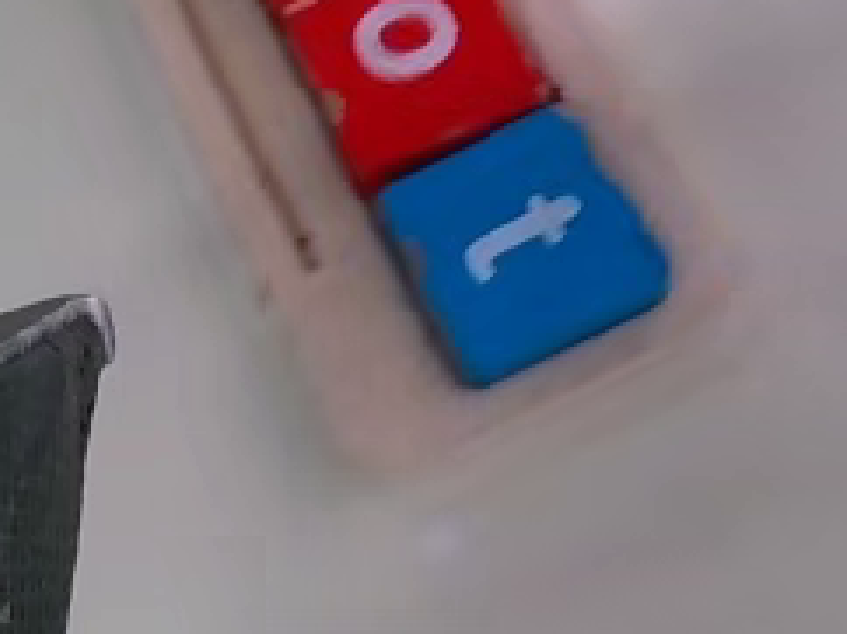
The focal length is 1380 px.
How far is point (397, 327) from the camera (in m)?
0.191
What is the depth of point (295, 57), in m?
0.207
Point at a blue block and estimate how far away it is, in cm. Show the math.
Position in the image: (526, 246)
Endpoints: (418, 297), (625, 193)
Size in the image = √((625 − 418)² + (297 − 193)²) = 232 px
Physical size ≈ 3.2 cm
Distance from the camera = focal length × physical size / size in the image = 1380 × 3.2 / 232 = 19.0 cm
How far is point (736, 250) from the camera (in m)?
0.193
